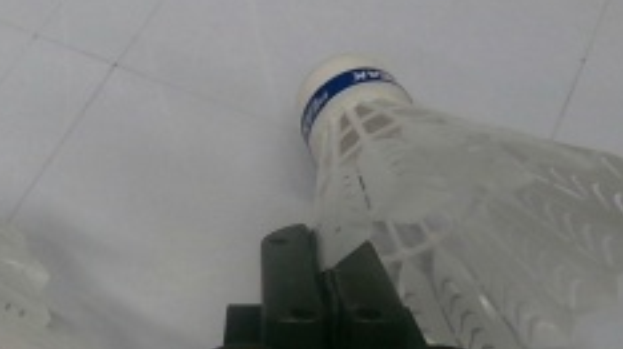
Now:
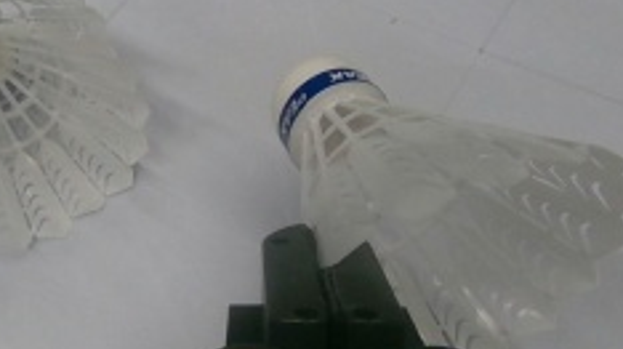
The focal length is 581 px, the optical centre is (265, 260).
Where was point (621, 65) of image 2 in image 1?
out of view
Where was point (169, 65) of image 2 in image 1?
[117, 252]
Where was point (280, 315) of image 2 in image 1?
on the gripper
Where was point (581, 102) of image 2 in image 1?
out of view
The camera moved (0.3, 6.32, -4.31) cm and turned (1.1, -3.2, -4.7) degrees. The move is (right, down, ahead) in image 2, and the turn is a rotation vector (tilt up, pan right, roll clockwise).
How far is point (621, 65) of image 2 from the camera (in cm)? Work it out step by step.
Match in image 1: out of view, so can't triangulate
Depth ≈ 17.3 cm
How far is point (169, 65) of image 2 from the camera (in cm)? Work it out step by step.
Match in image 1: (117, 252)
Lens distortion: small
With the camera's turn undone = (117, 252) rotated by (-1.1, 3.2, 4.7) degrees = (152, 253)
Shift in y = 253 − 65 = 188 px
Pixels from centre = 253 − 260 = -7 px
Depth = (focal length × move down − pixels from centre × move ahead) ÷ shift = (581 × 6.32 − (-7) × (-4.31)) ÷ 188 = (3671.92 − 30.17) ÷ 188 = 3641.75 ÷ 188 = 19.4 cm
